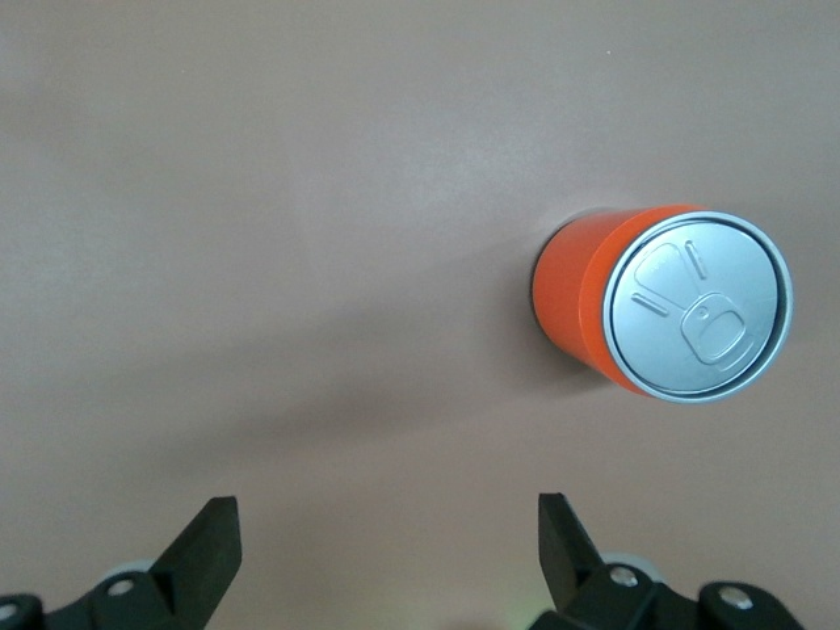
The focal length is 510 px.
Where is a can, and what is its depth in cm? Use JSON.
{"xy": [670, 298], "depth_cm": 43.0}
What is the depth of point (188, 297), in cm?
61.0
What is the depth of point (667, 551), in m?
0.69
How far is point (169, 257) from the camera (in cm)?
60.1
